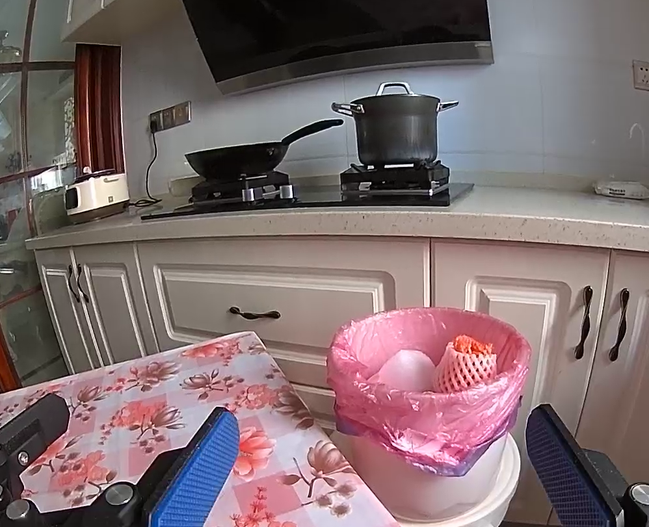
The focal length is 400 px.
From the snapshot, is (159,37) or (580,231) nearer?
(580,231)

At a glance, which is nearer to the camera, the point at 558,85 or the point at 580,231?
the point at 580,231

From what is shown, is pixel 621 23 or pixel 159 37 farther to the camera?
pixel 159 37

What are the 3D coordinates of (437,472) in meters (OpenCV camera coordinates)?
(0.113, 0.214, 0.361)

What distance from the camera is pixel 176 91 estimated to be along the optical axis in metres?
1.521

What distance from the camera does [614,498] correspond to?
0.059 m

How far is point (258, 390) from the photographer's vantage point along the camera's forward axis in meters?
0.531

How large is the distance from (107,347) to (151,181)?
81.2cm

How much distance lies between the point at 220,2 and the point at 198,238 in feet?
2.593

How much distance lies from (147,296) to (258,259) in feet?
1.360

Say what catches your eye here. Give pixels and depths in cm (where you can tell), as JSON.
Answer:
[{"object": "small white stool", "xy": [465, 520], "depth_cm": 41.9}, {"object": "orange foam fruit net", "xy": [464, 364]}, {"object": "pink bag", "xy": [426, 396], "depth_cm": 35.6}]

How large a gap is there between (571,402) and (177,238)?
35.36 inches

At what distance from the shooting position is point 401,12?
0.922 metres

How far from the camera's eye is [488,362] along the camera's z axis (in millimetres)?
417

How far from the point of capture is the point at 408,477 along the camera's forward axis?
1.253 ft

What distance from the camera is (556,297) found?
0.569 meters

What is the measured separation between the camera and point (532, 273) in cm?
57.6

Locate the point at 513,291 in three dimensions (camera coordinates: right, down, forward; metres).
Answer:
(0.305, 0.042, 0.601)
